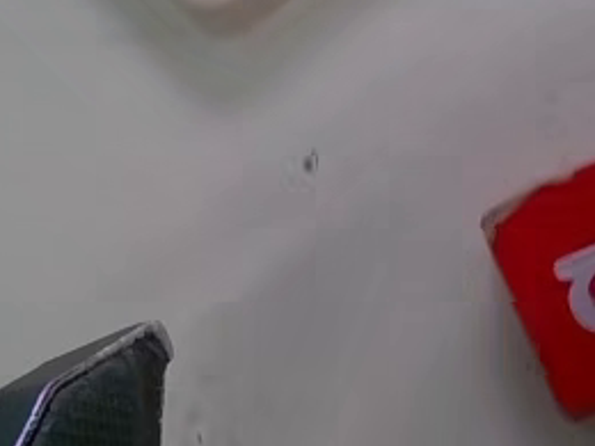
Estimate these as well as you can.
Comparing how far the point at column 458, row 357 and the point at column 280, row 124 are from the camera, the farther is the point at column 280, row 124.
Comparing how far the point at column 593, row 362 and the point at column 573, row 26 are from the camera, the farther is the point at column 573, row 26.
The distance from the camera to the point at column 191, row 37 is 14.6 cm.
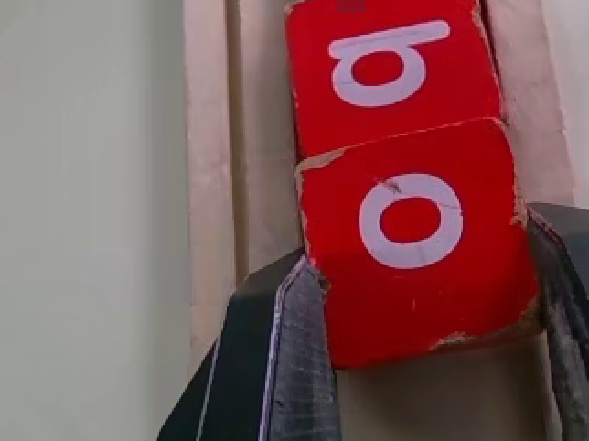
Comparing how far the point at column 304, row 363 and the point at column 588, row 202 are from the camera, the farther is the point at column 588, row 202.
The distance from the camera to the point at column 169, row 295 is 11.3 cm.
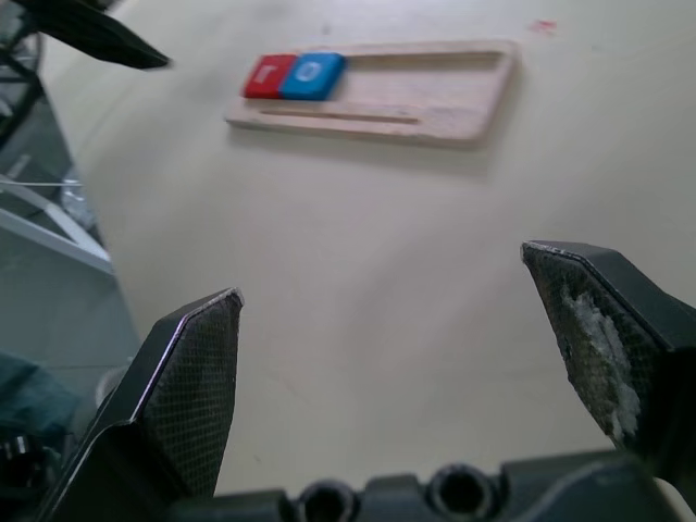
Comparing how far the point at column 187, row 335 and the point at column 253, row 69 are from the camera, the farther is the point at column 253, row 69.
The distance from the camera to the point at column 533, row 26 is 21.8 cm.
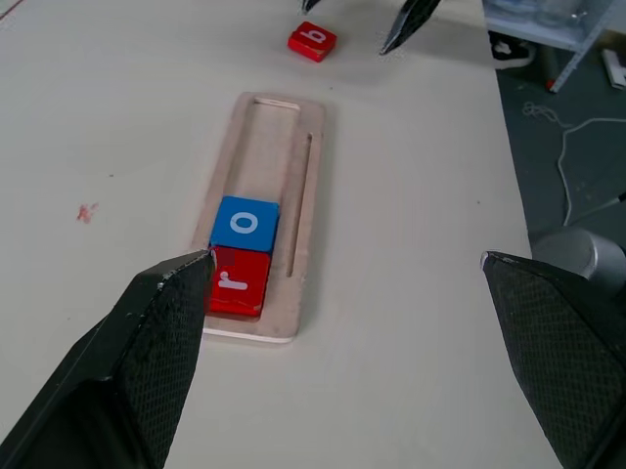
The distance from the camera to the point at column 217, row 346 is 18.0 cm.
